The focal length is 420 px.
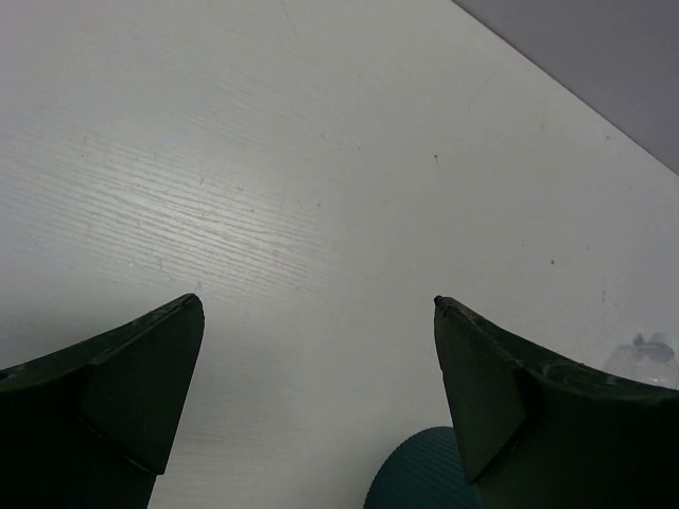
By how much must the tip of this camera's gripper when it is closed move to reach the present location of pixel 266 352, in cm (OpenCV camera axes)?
(-4.6, 5.8, 18.3)

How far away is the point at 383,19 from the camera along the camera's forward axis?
39.0 cm

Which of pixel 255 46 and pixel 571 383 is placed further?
pixel 255 46

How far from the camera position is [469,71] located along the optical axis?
43.8 cm

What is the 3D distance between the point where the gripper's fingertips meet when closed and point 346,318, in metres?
0.220

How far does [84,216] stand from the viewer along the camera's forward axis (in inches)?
10.90

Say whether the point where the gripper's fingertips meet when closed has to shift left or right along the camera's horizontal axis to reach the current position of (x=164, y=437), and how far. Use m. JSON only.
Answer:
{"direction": "left", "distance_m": 0.042}

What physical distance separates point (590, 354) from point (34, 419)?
1.974 feet

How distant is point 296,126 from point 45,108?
177 mm

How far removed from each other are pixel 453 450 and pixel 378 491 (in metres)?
0.076

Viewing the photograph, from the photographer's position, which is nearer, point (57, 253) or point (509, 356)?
point (509, 356)

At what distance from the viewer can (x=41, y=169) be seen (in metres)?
0.267

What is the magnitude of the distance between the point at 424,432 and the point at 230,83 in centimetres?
35.4

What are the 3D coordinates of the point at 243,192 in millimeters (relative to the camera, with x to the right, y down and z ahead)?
(-69, -52, 327)

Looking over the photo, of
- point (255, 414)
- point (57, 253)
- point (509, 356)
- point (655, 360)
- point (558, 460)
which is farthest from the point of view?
point (655, 360)

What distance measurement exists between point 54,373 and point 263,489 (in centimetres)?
29.9

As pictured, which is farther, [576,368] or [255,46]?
[255,46]

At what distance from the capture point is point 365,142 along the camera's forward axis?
0.379 m

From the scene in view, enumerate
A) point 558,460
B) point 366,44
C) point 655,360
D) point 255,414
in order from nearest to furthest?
point 558,460 < point 255,414 < point 366,44 < point 655,360

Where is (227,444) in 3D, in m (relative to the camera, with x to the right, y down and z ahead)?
(-0.080, 0.143, 0.317)

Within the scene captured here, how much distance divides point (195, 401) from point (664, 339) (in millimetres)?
664

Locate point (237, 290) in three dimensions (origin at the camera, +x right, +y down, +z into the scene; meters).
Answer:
(-0.073, 0.024, 0.323)

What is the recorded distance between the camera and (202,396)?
1.015 ft

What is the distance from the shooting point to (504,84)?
463mm

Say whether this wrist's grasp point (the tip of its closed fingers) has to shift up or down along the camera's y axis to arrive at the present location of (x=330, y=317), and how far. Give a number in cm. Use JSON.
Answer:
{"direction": "down", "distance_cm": 3.4}

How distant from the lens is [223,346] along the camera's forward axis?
0.317 metres

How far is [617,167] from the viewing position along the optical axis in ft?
1.841
